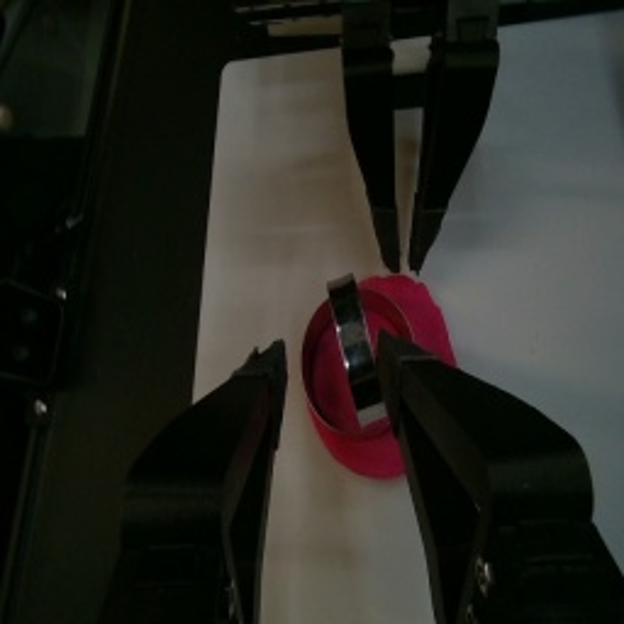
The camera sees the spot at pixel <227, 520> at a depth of 0.073 metres.
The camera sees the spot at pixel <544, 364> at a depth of 0.212 metres.
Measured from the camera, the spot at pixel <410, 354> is 0.119 metres away.
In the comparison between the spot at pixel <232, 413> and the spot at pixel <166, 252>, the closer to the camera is the spot at pixel <232, 413>.
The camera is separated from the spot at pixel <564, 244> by 0.225 metres.
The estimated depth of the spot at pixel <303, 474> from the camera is 0.216 metres.
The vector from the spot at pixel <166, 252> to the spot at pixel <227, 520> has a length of 0.211 metres.
